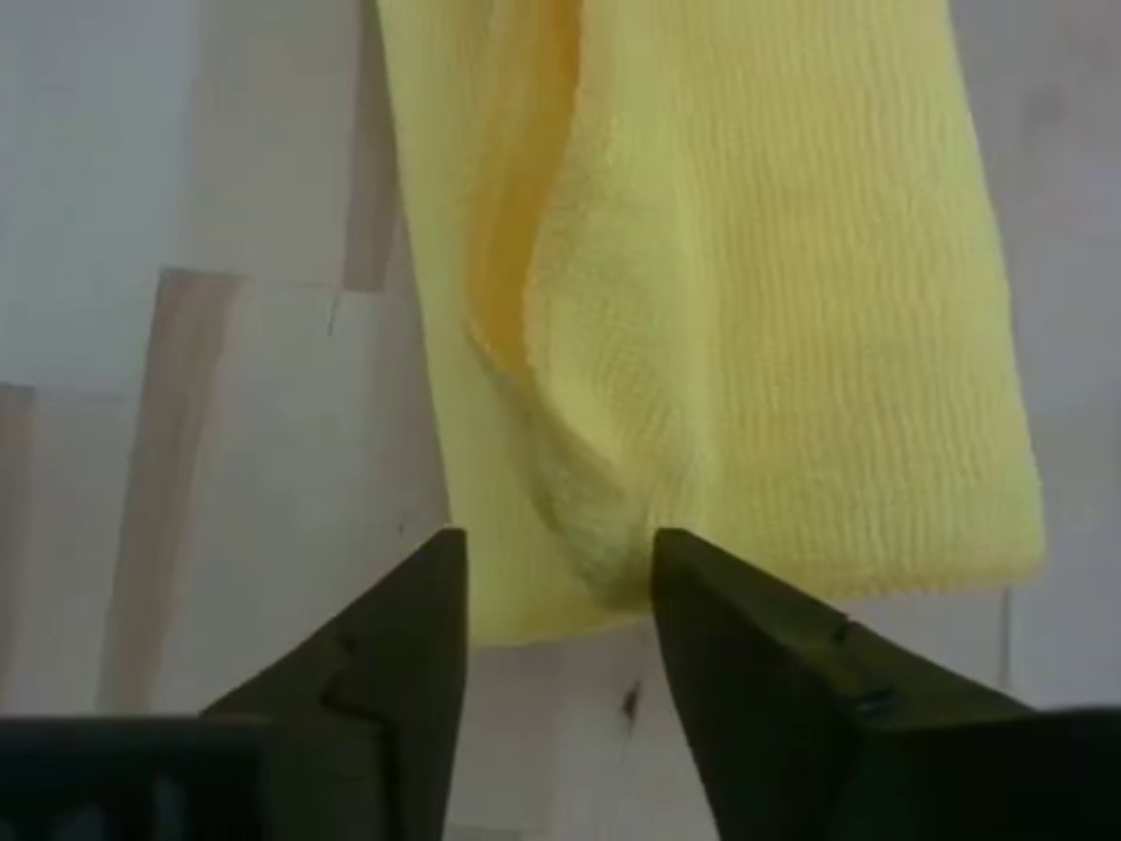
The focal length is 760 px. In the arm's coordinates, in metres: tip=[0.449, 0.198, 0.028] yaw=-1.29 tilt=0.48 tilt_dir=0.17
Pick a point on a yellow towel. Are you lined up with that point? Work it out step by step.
Yellow towel: at (715, 295)
Spot straight below the gripper: (546, 548)
Error right in the picture ≈ 0.030 m
Error up in the picture ≈ 0.044 m
Picture right, in the arm's axes = (cos(yaw), sin(yaw)) = (cos(-1.29), sin(-1.29)) = (0.277, -0.961)
Picture up, in the arm's axes = (-sin(yaw), cos(yaw)) = (0.961, 0.277)
Move = error right * picture right + error up * picture up = 0.030 * (0.277, -0.961) + 0.044 * (0.961, 0.277) = (0.051, -0.017) m
Goal = tip + move = (0.449, 0.198) + (0.051, -0.017) = (0.500, 0.181) m
Length of the move = sqrt(0.051^2 + (-0.017)^2) = 0.054 m
Lined up (within 0.02 m)? 0.054 >= 0.02, so no
